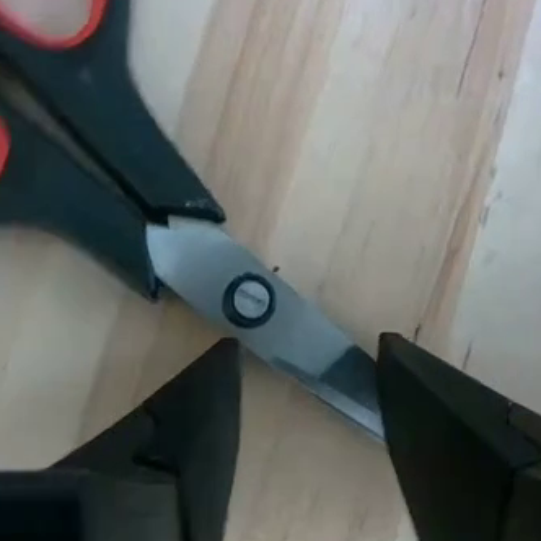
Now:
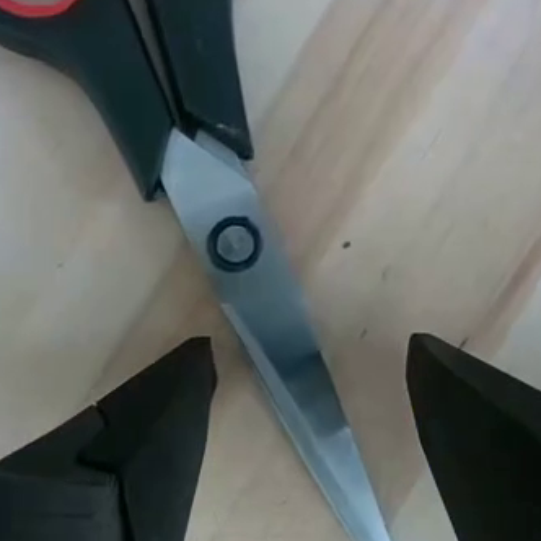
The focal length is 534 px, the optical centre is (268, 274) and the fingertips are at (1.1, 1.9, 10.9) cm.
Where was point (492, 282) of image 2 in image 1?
[428, 265]
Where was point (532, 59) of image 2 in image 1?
[402, 49]
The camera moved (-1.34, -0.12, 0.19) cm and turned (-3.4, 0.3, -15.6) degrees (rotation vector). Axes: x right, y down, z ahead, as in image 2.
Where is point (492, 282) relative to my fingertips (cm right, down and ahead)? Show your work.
Match in image 1: (428, 265)
Lens distortion: small
With the camera's turn undone = (428, 265) rotated by (3.4, -0.3, 15.6) degrees = (426, 277)
Parallax in x = 426 − 492 = -66 px
Pixels from centre = 426 − 268 = 158 px
Depth = (focal length × move right − pixels from centre × move ahead) ÷ parallax = (534 × (-1.34) − 158 × 0.19) ÷ (-66) = (-715.56 − 30.02) ÷ (-66) = -745.58 ÷ (-66) = 11.3 cm
Right of the camera = (x − centre x) × depth ÷ focal length = (492 − 268) × 11.3 ÷ 534 = 4.7 cm
Down from the camera = (y − centre y) × depth ÷ focal length = (282 − 274) × 11.3 ÷ 534 = 0.2 cm
From the fingertips = (right, down, depth) − fingertips = (4.7, 0.2, 11.3) − (1.1, 1.9, 10.9) = (3.6, -1.7, 0.4) cm
Between the fingers? maybe
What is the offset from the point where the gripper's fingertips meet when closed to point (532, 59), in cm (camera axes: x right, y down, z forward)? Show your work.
Match in image 1: (402, 49)
Lens distortion: small
With the camera's turn undone = (402, 49) rotated by (3.4, -0.3, 15.6) degrees = (464, 57)
Parallax in x = 464 − 532 = -68 px
Pixels from centre = 464 − 268 = 196 px
Depth = (focal length × move right − pixels from centre × move ahead) ÷ parallax = (534 × (-1.34) − 196 × 0.19) ÷ (-68) = (-715.56 − 37.24) ÷ (-68) = -752.8 ÷ (-68) = 11.1 cm
Right of the camera = (x − centre x) × depth ÷ focal length = (532 − 268) × 11.1 ÷ 534 = 5.5 cm
Down from the camera = (y − centre y) × depth ÷ focal length = (59 − 274) × 11.1 ÷ 534 = -4.5 cm
From the fingertips = (right, down, depth) − fingertips = (5.5, -4.5, 11.1) − (1.1, 1.9, 10.9) = (4.4, -6.4, 0.2) cm
Between the fingers? no
